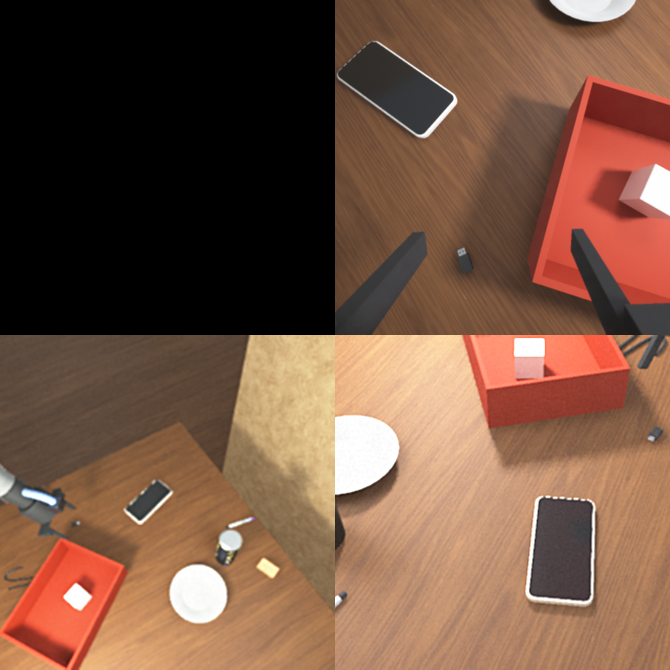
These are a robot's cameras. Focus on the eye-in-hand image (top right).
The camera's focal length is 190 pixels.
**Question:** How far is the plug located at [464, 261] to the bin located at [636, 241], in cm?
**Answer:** ~19.6 cm

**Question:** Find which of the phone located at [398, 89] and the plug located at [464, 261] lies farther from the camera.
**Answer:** The phone

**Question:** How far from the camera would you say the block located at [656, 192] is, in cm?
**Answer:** ~17.4 cm

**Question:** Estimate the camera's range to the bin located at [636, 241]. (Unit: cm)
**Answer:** ~20.4 cm

